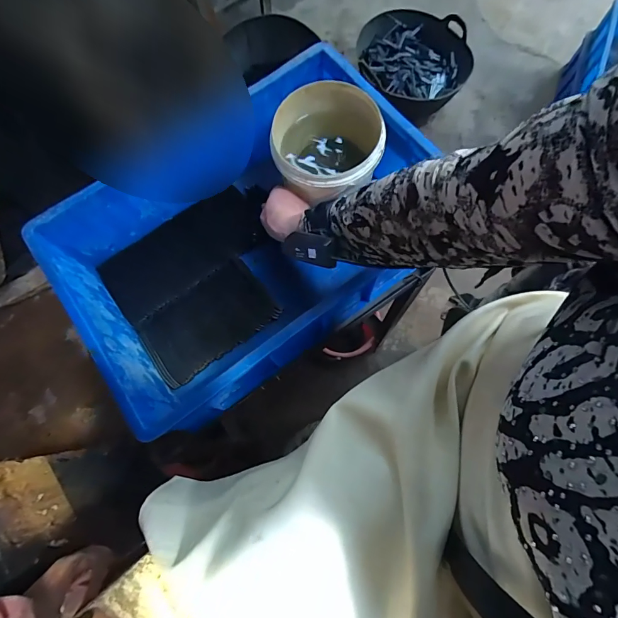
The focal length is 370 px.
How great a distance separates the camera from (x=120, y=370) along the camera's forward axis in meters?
0.46

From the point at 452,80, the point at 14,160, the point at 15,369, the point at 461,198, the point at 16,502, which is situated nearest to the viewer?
the point at 461,198

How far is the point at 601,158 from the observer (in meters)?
0.16

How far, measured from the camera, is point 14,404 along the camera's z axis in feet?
3.88

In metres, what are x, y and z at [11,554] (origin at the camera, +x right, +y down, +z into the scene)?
(-0.386, 0.319, 0.482)

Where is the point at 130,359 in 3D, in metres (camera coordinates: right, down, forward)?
(-0.241, 0.068, 0.502)

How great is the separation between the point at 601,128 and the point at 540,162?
33mm

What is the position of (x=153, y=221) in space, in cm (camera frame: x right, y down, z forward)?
(-26.1, -14.6, 62.5)

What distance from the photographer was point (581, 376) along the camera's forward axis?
0.560 feet

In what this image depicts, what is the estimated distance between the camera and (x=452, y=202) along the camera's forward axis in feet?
0.84

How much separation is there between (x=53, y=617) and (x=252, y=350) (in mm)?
360

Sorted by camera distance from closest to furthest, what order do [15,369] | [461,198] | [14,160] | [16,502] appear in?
[461,198], [16,502], [14,160], [15,369]

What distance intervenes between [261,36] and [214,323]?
122.4cm

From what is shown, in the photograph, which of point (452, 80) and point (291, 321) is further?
point (452, 80)

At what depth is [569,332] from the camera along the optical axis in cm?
19.2

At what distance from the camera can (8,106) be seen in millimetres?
903

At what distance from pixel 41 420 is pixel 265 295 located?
1.05 metres

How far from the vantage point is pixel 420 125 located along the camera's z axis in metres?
1.48

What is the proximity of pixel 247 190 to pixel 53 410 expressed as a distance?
1034mm

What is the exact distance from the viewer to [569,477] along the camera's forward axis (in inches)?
6.30

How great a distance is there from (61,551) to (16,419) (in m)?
0.84

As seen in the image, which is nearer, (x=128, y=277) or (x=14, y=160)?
(x=128, y=277)
